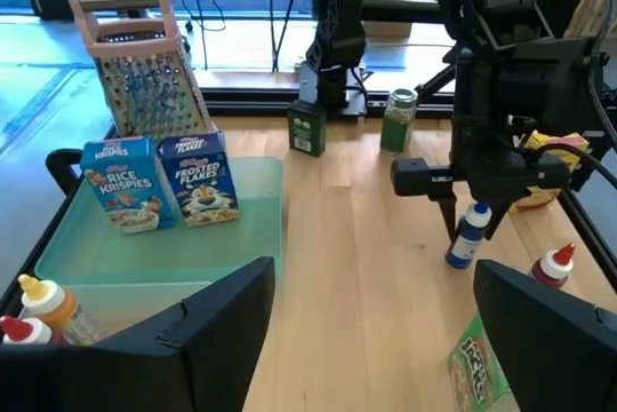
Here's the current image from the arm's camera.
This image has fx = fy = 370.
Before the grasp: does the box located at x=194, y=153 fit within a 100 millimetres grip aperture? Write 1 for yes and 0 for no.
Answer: 1
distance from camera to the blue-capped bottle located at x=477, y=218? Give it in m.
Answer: 0.422 metres
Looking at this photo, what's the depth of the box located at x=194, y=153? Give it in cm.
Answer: 42.9 centimetres
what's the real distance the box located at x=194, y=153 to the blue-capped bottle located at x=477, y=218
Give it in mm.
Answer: 334 millimetres
